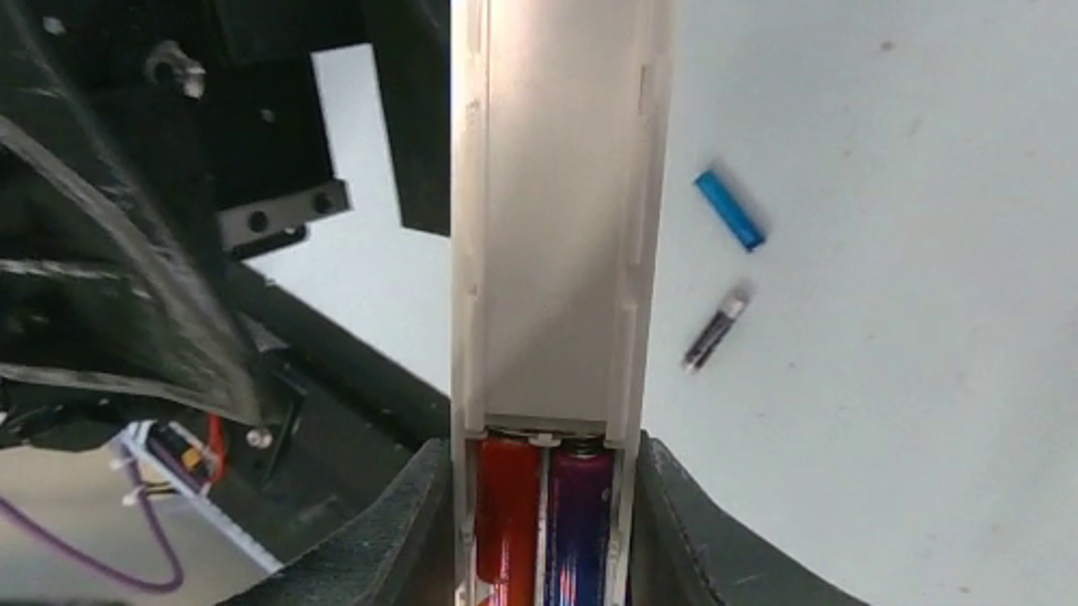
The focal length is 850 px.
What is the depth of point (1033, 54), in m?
0.334
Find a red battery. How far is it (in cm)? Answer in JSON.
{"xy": [507, 460], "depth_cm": 13.2}
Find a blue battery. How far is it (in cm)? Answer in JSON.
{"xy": [712, 188], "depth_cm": 39.2}
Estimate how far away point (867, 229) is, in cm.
36.8
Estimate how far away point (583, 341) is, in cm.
12.6
